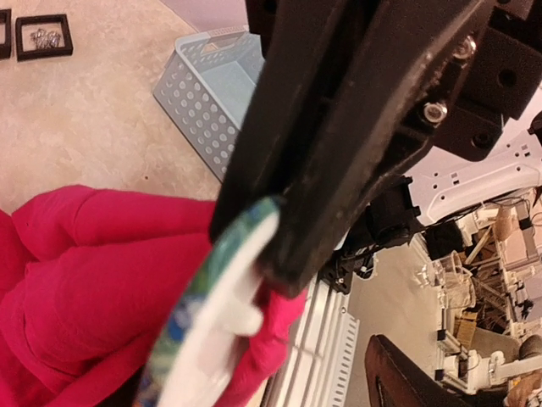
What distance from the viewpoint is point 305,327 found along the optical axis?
36.3 cm

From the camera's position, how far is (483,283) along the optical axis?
8.602 ft

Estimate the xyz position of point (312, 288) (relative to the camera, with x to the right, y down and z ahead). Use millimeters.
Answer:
(58, 121, 397)

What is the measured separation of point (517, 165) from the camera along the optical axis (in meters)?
0.274

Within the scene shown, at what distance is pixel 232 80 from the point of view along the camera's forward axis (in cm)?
43.6

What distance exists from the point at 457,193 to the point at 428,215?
5.1 centimetres

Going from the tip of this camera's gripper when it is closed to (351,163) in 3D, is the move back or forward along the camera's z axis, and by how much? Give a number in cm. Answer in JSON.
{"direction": "back", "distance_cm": 5.8}

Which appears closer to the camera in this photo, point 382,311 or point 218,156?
point 218,156

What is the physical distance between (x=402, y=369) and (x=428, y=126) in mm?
69

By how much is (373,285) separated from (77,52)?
58.0cm

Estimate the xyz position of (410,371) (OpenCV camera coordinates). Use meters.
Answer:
(0.041, 0.050, 0.070)

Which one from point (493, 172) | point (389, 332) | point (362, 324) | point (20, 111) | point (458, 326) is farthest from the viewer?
point (458, 326)

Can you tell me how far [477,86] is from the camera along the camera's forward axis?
0.071 metres

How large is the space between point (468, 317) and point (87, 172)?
1.464 metres

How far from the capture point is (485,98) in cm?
7.2

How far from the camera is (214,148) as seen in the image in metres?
0.325

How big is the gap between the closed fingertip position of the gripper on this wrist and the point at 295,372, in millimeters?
283

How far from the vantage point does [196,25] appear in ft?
1.428

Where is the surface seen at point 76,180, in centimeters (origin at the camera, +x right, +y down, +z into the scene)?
(-18.1, -2.0, 23.7)

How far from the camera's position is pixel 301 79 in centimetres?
3.8

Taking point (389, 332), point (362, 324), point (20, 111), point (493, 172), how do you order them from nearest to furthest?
1. point (20, 111)
2. point (493, 172)
3. point (362, 324)
4. point (389, 332)

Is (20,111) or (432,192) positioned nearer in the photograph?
(20,111)

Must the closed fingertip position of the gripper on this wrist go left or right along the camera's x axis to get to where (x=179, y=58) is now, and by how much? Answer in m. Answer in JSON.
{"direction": "left", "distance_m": 0.093}

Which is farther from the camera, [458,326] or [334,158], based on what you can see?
[458,326]

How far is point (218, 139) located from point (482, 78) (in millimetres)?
274

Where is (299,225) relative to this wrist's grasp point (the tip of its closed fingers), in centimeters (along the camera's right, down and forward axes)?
(0.3, -5.0, -5.7)

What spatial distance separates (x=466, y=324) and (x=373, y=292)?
0.943 meters
